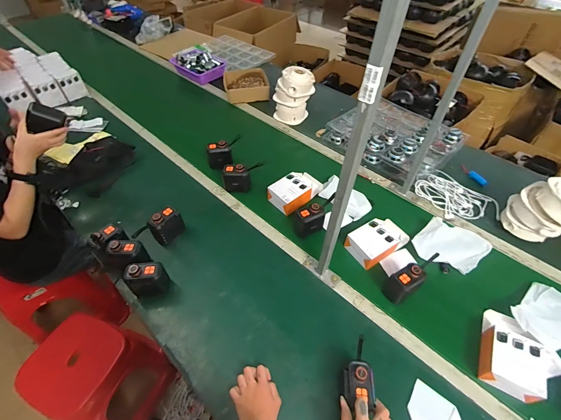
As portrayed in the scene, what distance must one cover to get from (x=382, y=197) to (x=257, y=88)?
0.83m

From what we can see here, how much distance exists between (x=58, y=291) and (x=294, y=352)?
3.781 feet

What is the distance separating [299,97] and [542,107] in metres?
1.96

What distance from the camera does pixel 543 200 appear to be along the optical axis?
0.79 metres

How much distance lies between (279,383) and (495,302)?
1.950ft

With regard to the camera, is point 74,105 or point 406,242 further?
point 74,105

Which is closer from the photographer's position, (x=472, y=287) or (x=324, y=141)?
(x=472, y=287)

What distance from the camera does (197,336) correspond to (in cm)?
71.1

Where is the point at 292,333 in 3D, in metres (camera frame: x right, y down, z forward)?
(0.029, 0.304, 0.711)

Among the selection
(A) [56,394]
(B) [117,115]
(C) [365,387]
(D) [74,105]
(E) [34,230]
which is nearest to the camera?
(C) [365,387]

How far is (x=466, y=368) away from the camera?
2.232ft

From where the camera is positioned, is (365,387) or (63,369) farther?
(63,369)

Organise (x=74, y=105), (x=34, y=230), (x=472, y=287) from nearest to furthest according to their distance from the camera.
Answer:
(x=472, y=287) < (x=34, y=230) < (x=74, y=105)

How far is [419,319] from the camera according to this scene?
2.584ft

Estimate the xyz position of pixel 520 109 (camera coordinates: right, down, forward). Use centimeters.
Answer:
(164.0, -69.1, 198.1)

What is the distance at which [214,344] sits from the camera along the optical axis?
0.70 metres

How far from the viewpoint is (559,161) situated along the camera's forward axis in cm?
169.1

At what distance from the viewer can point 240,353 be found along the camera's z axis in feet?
2.25

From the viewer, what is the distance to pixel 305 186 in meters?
0.97

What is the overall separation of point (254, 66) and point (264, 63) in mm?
80

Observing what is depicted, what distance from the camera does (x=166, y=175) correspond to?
1.11 metres

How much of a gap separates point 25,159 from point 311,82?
1047 mm

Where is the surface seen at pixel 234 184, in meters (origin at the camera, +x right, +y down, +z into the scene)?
(-0.162, -0.091, 1.029)
